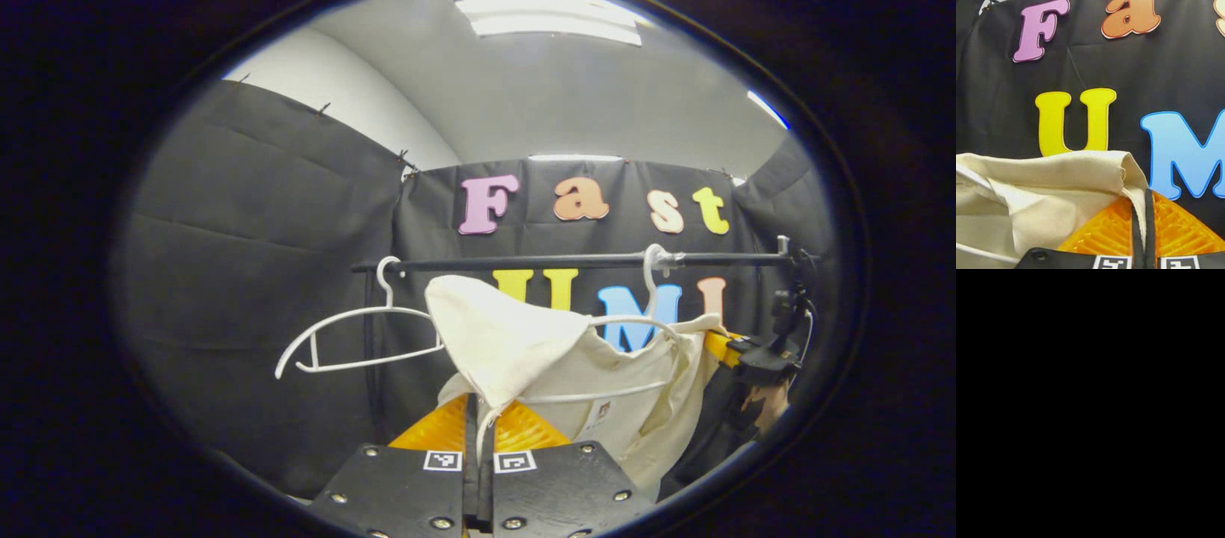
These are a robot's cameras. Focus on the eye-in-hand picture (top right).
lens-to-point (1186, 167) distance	61.7cm.
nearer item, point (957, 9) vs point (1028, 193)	Point (1028, 193).
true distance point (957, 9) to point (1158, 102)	121.1cm.
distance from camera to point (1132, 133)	68.3cm.
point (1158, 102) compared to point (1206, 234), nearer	Point (1206, 234).
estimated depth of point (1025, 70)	87.8cm.
